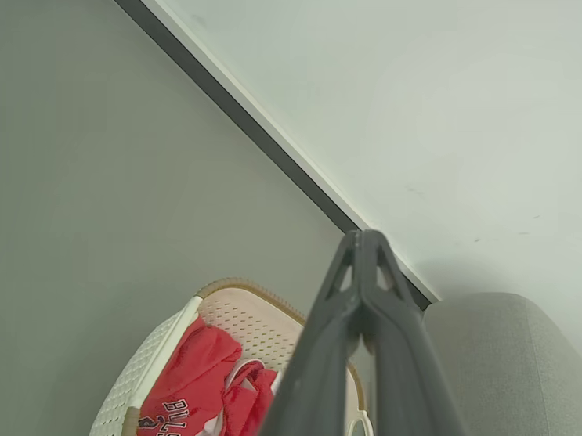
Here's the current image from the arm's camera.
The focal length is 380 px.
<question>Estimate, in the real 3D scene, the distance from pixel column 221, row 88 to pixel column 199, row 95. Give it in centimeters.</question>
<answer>4.1 centimeters.</answer>
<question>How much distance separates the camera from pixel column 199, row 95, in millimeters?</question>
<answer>725 millimeters.</answer>
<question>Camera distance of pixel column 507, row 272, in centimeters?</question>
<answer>80.5 centimeters.</answer>
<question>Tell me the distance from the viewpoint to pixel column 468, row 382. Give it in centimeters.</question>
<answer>60.2 centimeters.</answer>
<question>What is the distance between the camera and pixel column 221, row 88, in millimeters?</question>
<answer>719 millimeters.</answer>
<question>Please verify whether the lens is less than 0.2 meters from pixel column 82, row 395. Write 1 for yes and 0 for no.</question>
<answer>0</answer>
